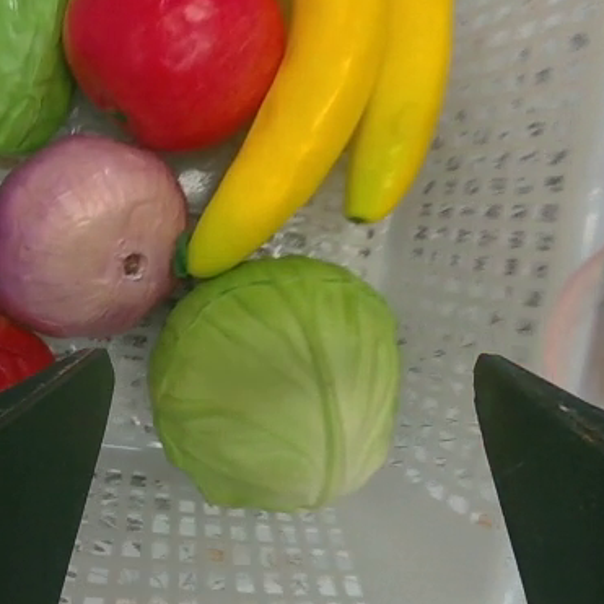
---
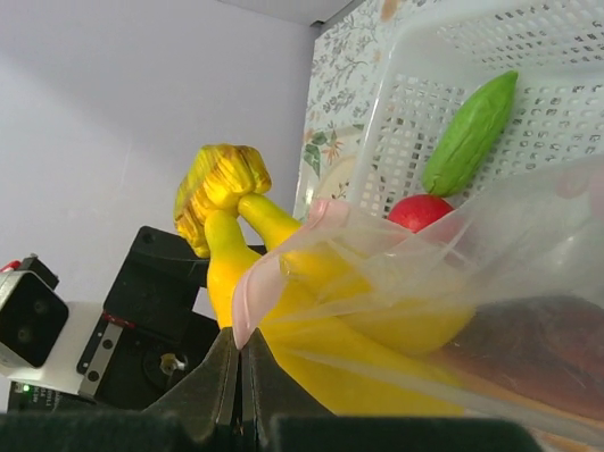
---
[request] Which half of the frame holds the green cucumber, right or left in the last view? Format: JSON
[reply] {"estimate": "right"}
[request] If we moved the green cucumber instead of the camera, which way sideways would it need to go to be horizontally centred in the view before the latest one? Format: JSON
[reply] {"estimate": "right"}
